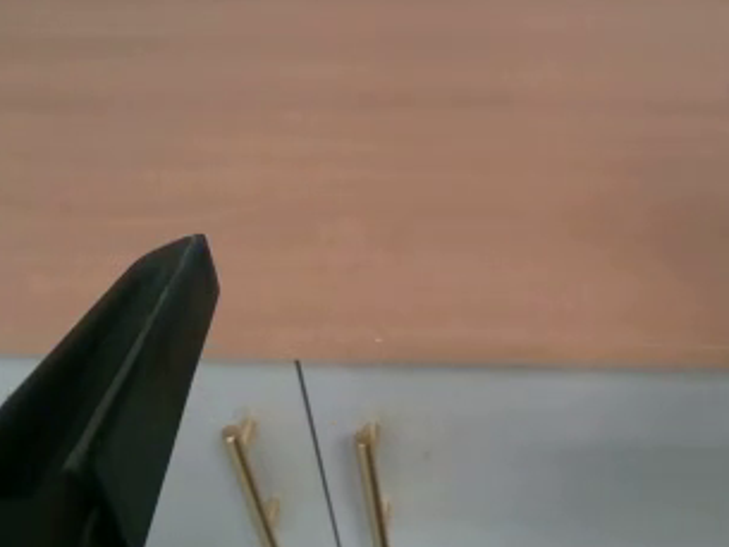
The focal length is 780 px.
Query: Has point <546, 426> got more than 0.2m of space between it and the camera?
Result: yep
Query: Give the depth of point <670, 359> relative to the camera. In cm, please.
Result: 39.6cm
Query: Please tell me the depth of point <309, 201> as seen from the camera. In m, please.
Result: 0.520m
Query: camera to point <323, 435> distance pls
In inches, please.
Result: 19.5in
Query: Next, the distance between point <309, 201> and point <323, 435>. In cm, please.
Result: 15.3cm
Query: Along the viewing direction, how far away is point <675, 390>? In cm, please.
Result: 41.8cm
